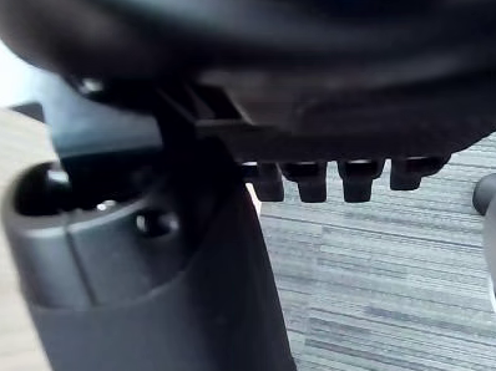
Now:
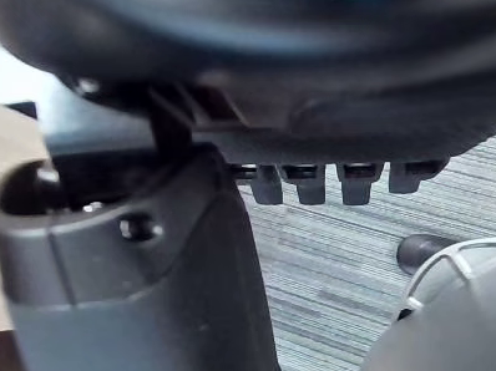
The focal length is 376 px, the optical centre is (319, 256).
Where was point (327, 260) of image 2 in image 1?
[370, 275]
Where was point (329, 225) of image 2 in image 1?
[368, 239]
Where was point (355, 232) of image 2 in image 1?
[396, 242]
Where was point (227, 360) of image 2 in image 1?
on the gripper
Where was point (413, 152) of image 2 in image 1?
on the gripper
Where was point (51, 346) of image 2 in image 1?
on the gripper
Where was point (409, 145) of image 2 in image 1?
on the gripper
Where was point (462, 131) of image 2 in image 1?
on the gripper
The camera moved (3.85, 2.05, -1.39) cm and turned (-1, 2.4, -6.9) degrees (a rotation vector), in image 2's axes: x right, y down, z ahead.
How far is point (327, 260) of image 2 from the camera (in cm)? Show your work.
Same point in image 1: (370, 275)
Lens distortion: small
Without the rotation = (370, 275) rotated by (1, -2.4, 6.9) degrees = (352, 273)
Parallax in x = 352 − 327 = 25 px
Pixels from centre = 352 − 319 = 33 px
Depth = (focal length × move right − pixels from centre × move ahead) / parallax = (376 × 3.85 − 33 × (-1.39)) / 25 = (1447.6 − (-45.87)) / 25 = 1493.47 / 25 = 59.7 cm
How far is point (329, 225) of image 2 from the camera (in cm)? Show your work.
Same point in image 1: (368, 239)
Lens distortion: small
Without the rotation = (368, 239) rotated by (1, -2.4, 6.9) degrees = (354, 238)
Parallax in x = 354 − 329 = 25 px
Pixels from centre = 354 − 319 = 35 px
Depth = (focal length × move right − pixels from centre × move ahead) / parallax = (376 × 3.85 − 35 × (-1.39)) / 25 = (1447.6 − (-48.65)) / 25 = 1496.25 / 25 = 59.9 cm
